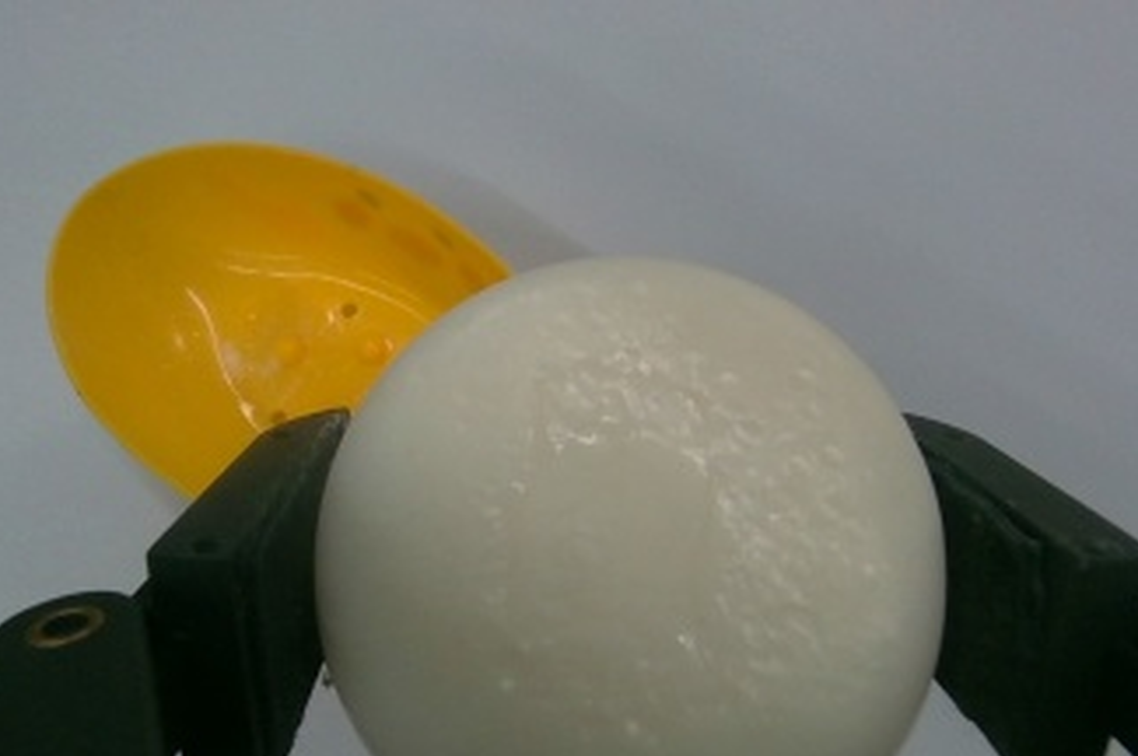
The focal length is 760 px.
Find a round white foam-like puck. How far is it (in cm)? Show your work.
Location: (628, 530)
Endpoints: (320, 549), (940, 549)
Span in pixels = 940 - 320 = 620 px
Real span ≈ 6.4 cm
Depth = focal length * real span / span in pixels = 760 * 6.4 / 620 = 7.8 cm
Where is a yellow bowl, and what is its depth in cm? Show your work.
Location: (253, 267)
Endpoints: (91, 410), (365, 175)
Span in pixels = sqrt((365 - 91)^2 + (410 - 175)^2) = 361 px
Real span ≈ 7.7 cm
Depth = focal length * real span / span in pixels = 760 * 7.7 / 361 = 16.2 cm
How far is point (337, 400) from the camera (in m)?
0.179
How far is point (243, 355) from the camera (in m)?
0.180
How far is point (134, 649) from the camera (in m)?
0.062
